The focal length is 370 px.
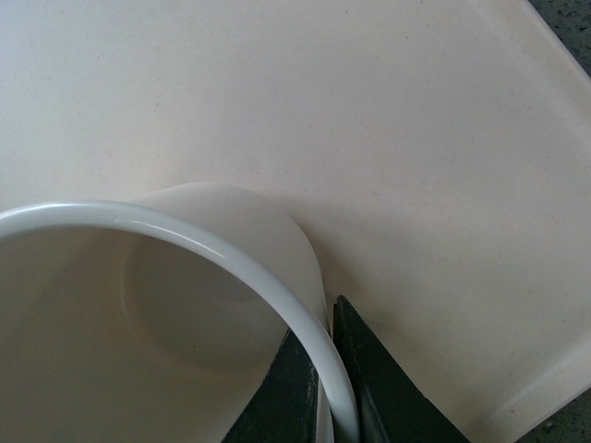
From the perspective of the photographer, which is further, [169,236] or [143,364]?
[143,364]

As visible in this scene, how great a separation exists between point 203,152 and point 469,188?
110mm

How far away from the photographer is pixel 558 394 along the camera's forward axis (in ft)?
0.49

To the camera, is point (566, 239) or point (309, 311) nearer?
point (309, 311)

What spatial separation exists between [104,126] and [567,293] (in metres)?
0.20

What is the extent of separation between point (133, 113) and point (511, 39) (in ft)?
0.50

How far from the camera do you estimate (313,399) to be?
64 millimetres

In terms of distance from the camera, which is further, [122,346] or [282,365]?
[122,346]

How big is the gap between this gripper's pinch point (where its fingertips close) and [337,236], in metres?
0.06

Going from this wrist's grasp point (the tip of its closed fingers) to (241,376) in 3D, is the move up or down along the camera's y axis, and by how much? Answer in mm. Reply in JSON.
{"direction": "down", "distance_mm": 40}

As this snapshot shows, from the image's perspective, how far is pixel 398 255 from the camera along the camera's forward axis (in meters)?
0.15

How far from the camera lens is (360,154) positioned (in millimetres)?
149

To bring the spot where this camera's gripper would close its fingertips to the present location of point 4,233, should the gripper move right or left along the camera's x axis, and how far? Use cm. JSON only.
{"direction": "left", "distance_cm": 6.0}

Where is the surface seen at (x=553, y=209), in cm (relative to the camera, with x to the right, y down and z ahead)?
(10.6, -0.7, 15.0)

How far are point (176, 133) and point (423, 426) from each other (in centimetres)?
13.4

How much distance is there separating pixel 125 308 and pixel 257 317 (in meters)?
0.05

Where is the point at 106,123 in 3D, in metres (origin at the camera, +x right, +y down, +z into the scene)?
(-0.078, -0.042, 0.150)

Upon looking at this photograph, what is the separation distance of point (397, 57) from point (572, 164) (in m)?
0.08

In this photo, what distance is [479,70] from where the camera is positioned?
145mm

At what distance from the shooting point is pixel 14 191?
154 millimetres

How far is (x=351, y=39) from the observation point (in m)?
0.14

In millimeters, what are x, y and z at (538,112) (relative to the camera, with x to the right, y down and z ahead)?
(98, -46, 147)

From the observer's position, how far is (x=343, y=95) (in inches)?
5.80

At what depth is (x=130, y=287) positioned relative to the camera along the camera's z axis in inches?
5.85

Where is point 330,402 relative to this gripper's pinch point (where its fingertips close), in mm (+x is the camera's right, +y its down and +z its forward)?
(-2, 10, -33)
